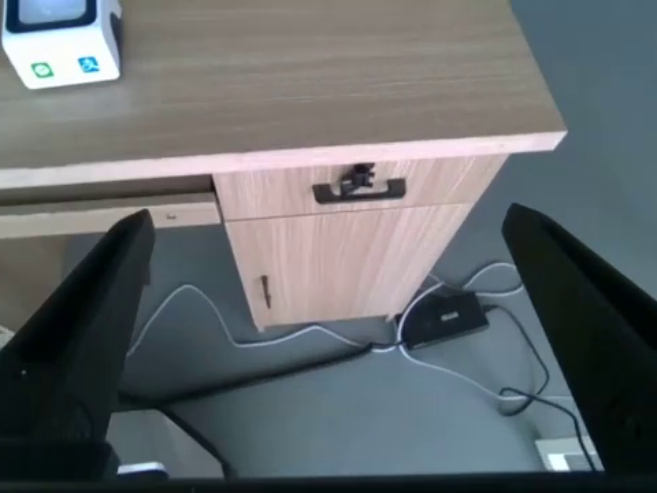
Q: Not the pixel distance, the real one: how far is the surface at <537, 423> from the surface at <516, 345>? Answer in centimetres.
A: Around 18.3 centimetres
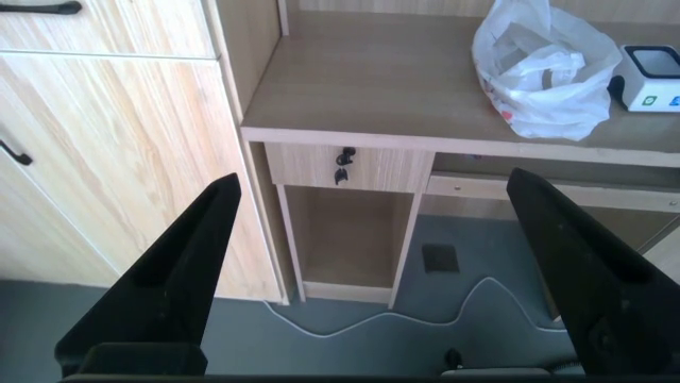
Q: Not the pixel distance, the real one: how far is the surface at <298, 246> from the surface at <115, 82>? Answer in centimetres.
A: Around 53.0 centimetres
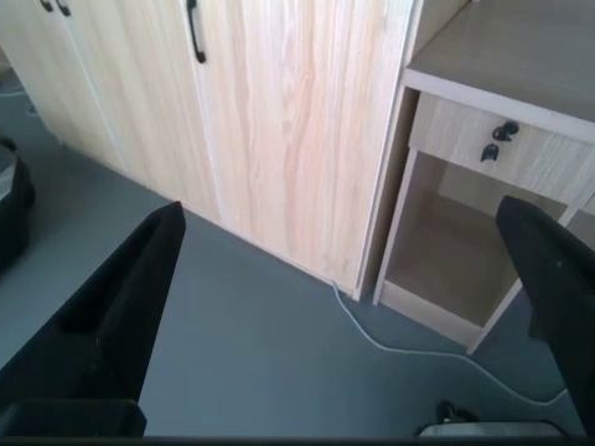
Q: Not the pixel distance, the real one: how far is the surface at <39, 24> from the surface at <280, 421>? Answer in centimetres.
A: Around 114.5 centimetres
